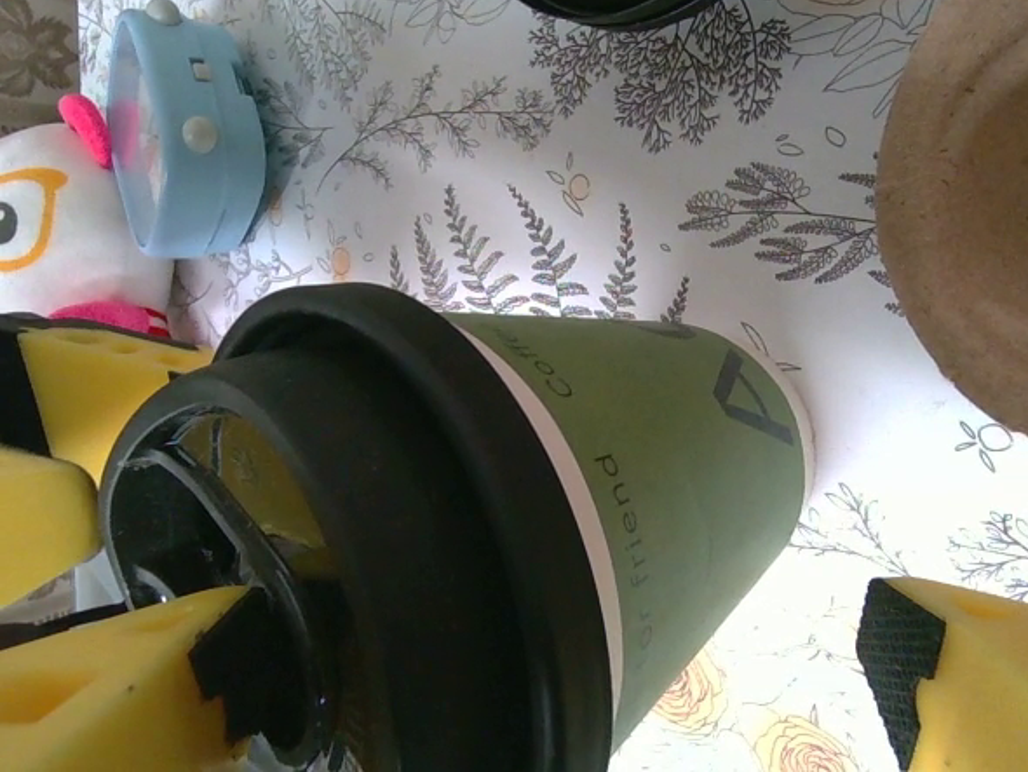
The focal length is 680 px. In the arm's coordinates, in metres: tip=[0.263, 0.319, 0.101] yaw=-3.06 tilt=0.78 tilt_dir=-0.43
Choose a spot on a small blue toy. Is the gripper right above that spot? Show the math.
Small blue toy: at (183, 114)
Where the gripper would land: (571, 612)
Gap right in the picture ≈ -0.227 m
Gap up in the picture ≈ 0.116 m
Picture right, in the arm's axes = (cos(yaw), sin(yaw)) = (cos(-3.06), sin(-3.06)) = (-0.997, -0.082)
Picture up, in the arm's axes = (-sin(yaw), cos(yaw)) = (0.082, -0.997)
Move = gap right × picture right + gap up × picture up = -0.227 × (-0.997, -0.082) + 0.116 × (0.082, -0.997) = (0.236, -0.097) m
Target = tip + move = (0.263, 0.319) + (0.236, -0.097) = (0.499, 0.222) m
Distance to move = √(0.236² + (-0.097)²) = 0.255 m
Lined up (within 0.02 m)? 0.255 ≥ 0.02, so no
